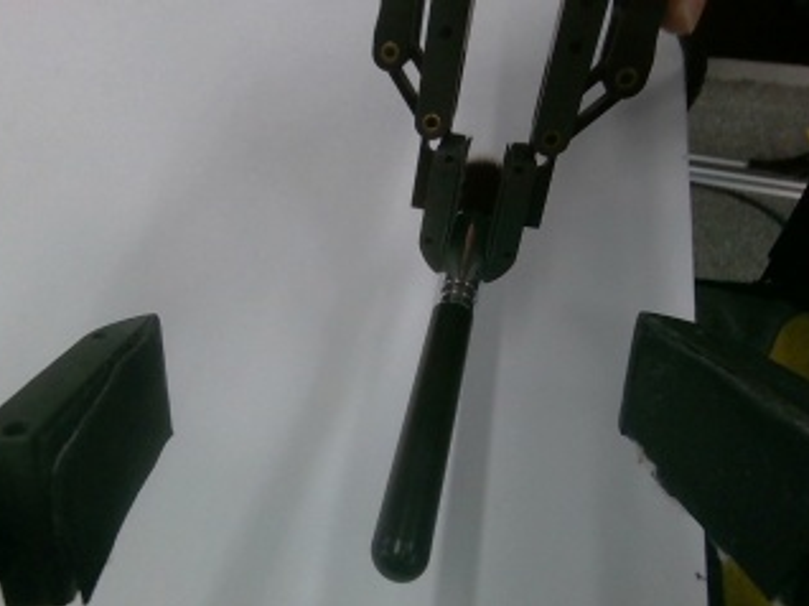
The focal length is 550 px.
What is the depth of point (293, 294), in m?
0.239
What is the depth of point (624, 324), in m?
0.226
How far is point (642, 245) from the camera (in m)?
0.248
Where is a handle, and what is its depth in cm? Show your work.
Position in the image: (431, 408)
Edge pixels: (400, 433), (450, 442)
Size in the image = sqrt((450 - 400)^2 + (442 - 433)^2) = 51 px
Actual size ≈ 1.1 cm
Distance = focal length * actual size / size in the image = 550 * 1.1 / 51 = 11.9 cm
